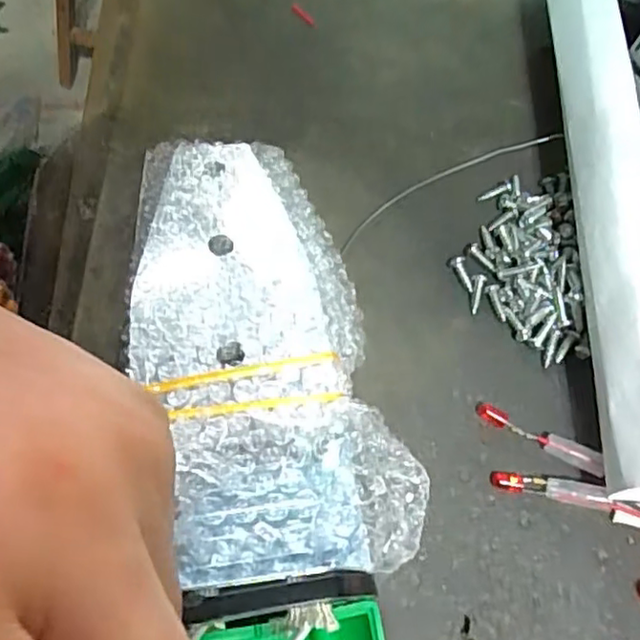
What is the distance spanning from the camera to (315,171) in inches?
9.49

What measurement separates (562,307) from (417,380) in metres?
0.06

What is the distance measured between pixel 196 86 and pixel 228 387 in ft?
0.47

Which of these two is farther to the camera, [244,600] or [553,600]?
[553,600]

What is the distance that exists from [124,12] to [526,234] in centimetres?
20.8

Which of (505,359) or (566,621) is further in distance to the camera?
(505,359)

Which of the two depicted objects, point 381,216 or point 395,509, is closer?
point 395,509

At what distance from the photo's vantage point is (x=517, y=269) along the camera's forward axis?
22.5cm

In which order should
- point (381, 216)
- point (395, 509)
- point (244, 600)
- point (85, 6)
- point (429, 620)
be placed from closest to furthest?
point (244, 600) < point (395, 509) < point (429, 620) < point (381, 216) < point (85, 6)

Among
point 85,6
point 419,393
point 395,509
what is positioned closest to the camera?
point 395,509

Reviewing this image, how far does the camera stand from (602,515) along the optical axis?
0.637 ft

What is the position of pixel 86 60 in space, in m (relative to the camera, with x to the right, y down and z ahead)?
(-0.475, -0.528, 1.237)

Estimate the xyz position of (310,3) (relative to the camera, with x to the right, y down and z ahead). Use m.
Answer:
(-0.004, -0.150, 0.286)

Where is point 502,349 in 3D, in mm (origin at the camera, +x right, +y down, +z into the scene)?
(64, 10, 217)

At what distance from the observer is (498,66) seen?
10.97 inches

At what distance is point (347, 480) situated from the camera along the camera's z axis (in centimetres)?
16.2

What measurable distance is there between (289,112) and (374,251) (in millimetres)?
73

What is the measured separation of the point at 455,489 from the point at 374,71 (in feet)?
0.58

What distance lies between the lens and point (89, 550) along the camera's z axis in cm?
9.1

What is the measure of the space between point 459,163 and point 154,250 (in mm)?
127

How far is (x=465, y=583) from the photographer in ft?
0.61

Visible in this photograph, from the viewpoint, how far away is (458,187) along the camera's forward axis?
0.25m

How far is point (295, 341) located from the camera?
185 mm
